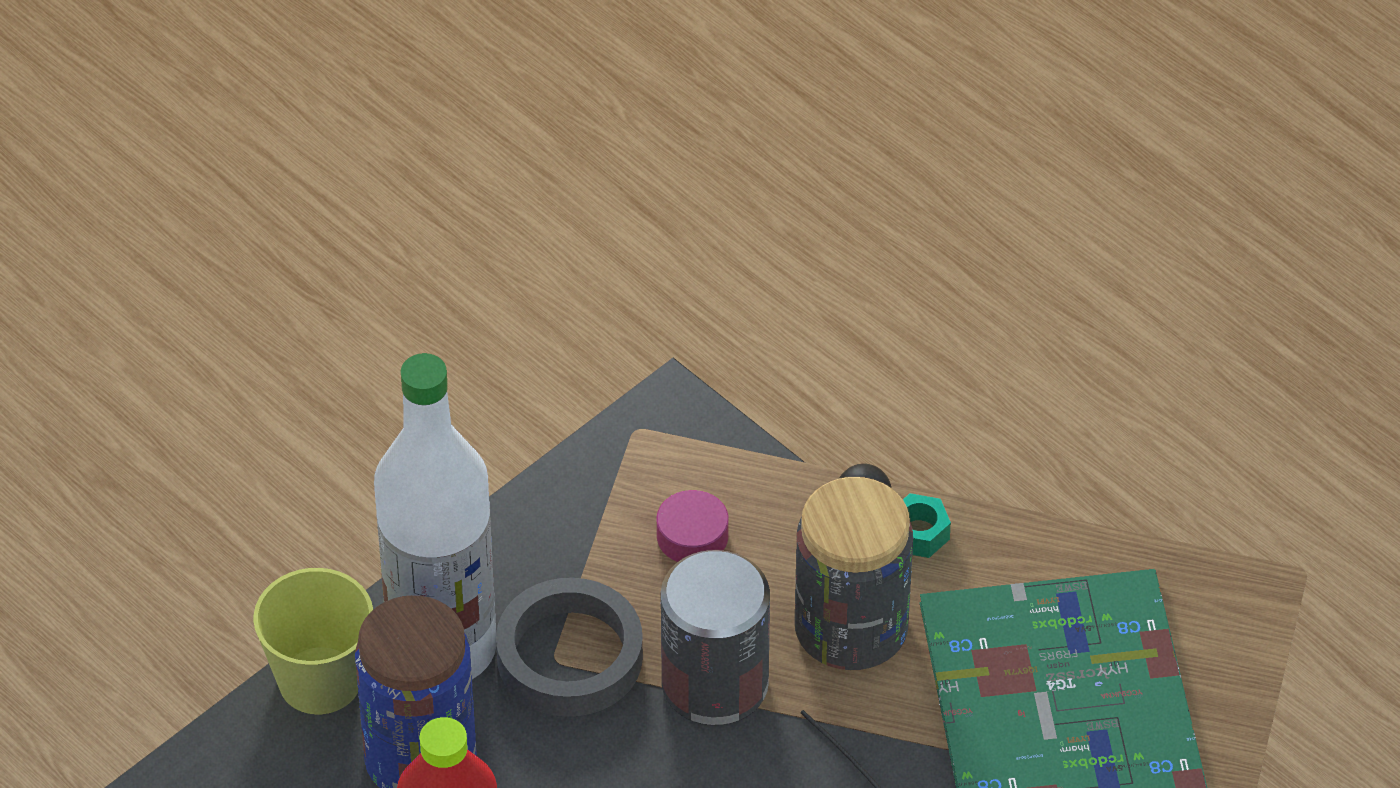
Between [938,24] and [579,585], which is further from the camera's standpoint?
[938,24]

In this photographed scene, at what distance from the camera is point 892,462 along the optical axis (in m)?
4.65

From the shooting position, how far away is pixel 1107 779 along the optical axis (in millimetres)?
3414

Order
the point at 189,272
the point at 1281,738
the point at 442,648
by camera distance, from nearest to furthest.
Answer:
the point at 442,648
the point at 1281,738
the point at 189,272

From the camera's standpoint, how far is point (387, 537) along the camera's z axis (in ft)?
11.04

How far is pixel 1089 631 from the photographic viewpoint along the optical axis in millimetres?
3492

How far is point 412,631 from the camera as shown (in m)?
3.33

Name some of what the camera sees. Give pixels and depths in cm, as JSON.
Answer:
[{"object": "jar", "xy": [410, 681], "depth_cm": 330.6}]

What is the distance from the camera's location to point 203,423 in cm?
468.2

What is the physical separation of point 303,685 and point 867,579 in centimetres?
39.1

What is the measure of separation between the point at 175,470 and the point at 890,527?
139.0cm

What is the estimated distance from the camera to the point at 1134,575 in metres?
3.52

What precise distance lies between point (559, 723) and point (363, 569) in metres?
1.14

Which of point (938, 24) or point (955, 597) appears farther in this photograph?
point (938, 24)

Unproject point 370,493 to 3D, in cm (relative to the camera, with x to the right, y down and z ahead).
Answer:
(-30.4, 9.2, 463.1)

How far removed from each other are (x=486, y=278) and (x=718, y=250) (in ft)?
0.73

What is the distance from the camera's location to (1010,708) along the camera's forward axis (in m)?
3.45

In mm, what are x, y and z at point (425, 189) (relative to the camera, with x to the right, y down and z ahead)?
(-266, -198, 4863)
